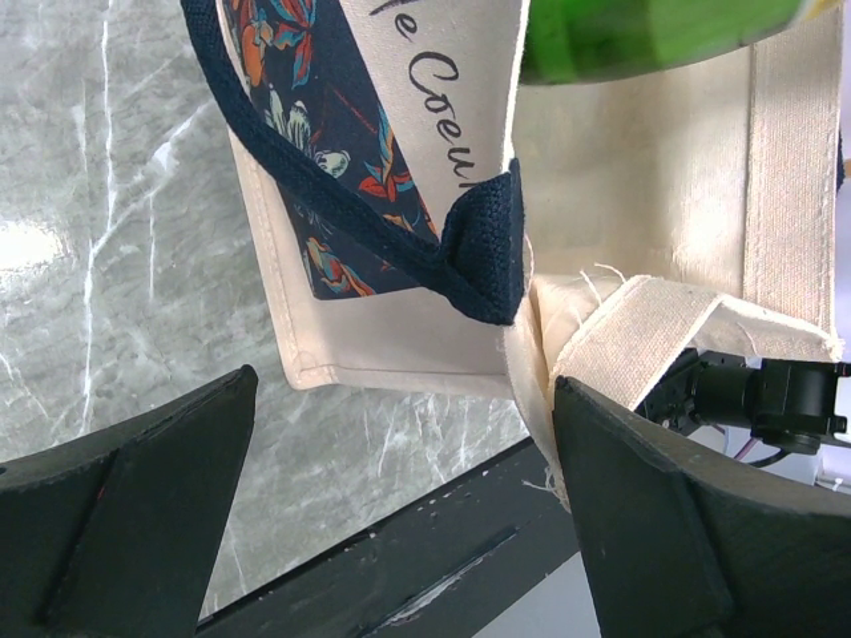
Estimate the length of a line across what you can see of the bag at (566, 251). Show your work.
Real size ~ 28.5 cm
Opposite edges: (257, 251), (833, 251)
Apparent size = 833 - 257 = 576 px
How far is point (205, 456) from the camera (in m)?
0.115
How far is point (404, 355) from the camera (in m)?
0.265
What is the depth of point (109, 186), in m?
0.280
